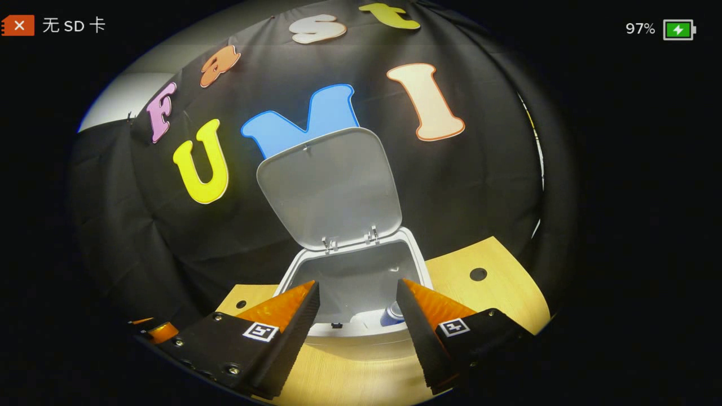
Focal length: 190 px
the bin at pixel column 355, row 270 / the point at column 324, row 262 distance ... 6 cm
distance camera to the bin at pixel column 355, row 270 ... 33 cm
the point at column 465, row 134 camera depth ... 45 cm
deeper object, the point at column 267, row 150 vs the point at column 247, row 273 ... the point at column 247, row 273
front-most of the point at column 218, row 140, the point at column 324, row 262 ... the point at column 324, row 262
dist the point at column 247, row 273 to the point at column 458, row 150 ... 95 cm
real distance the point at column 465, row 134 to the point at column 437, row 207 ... 29 cm
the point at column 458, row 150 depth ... 47 cm
